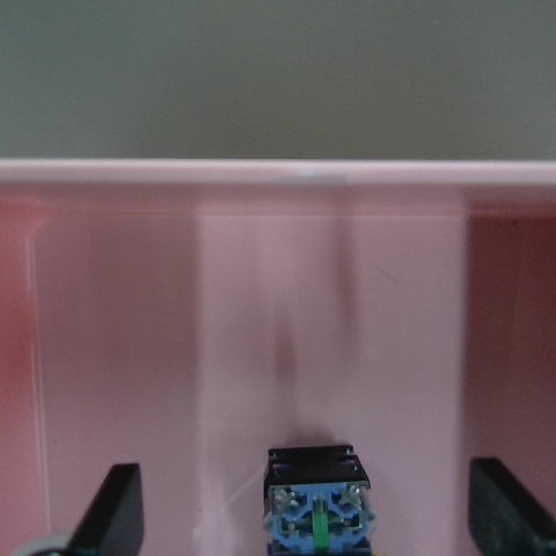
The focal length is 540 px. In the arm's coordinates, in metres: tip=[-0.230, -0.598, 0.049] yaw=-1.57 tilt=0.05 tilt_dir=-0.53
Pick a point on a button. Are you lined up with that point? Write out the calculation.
Button: pixel (316, 510)
Spot straight below the gripper: (292, 428)
Offset right in the picture ~ 0.006 m
Offset up in the picture ~ -0.017 m
Picture right, in the arm's axes = (cos(yaw), sin(yaw)) = (cos(-1.57), sin(-1.57)) = (0.001, -1.000)
Picture up, in the arm's axes = (-sin(yaw), cos(yaw)) = (1.000, 0.001)
Move = offset right * picture right + offset up * picture up = 0.006 * (0.001, -1.000) + (-0.017) * (1.000, 0.001) = (-0.017, -0.006) m
Target = tip + move = (-0.230, -0.598) + (-0.017, -0.006) = (-0.247, -0.604) m
Length of the move = sqrt((-0.017)**2 + (-0.006)**2) = 0.018 m
Lined up (within 0.02 m)? 0.018 < 0.02, so yes
